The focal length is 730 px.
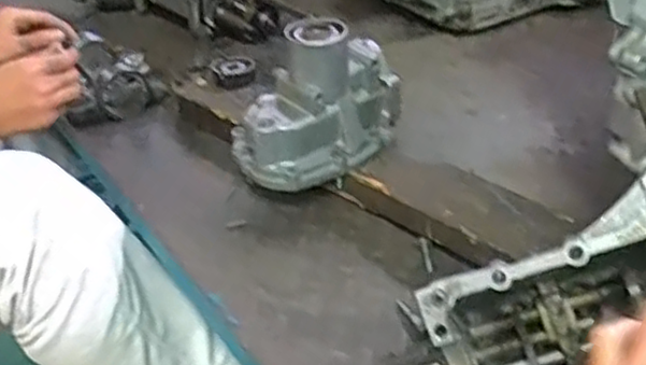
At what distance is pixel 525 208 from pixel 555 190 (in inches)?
3.31

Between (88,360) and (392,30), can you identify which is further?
(392,30)

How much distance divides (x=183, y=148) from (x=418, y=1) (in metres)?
0.447

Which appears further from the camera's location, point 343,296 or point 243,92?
point 243,92

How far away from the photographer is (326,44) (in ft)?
2.427

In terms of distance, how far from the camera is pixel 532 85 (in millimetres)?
1055

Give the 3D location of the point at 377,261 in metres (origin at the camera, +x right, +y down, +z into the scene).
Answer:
(0.054, 0.078, 0.728)

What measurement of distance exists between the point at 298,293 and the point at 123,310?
21.7 cm

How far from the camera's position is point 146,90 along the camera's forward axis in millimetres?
1001

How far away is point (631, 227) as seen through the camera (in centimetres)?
48.1

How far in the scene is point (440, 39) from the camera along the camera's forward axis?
117.1 centimetres

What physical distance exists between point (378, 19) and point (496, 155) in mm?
457

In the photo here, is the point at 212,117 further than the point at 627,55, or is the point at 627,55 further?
the point at 212,117

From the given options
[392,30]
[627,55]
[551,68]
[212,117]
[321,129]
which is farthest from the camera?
[392,30]

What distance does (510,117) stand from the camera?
3.186 ft

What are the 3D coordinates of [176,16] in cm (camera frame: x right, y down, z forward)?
(-24.0, -27.1, 120.5)

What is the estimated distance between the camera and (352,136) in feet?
2.571

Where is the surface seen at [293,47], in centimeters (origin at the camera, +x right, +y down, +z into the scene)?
(-2.9, -13.5, 74.2)

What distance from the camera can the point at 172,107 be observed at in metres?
0.978

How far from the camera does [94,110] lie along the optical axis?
96.5cm

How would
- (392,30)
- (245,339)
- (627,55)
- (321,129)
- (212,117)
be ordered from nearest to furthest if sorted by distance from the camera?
(627,55) → (245,339) → (321,129) → (212,117) → (392,30)

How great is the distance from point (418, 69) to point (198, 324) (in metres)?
0.502

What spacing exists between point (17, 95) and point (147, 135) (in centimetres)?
17.4
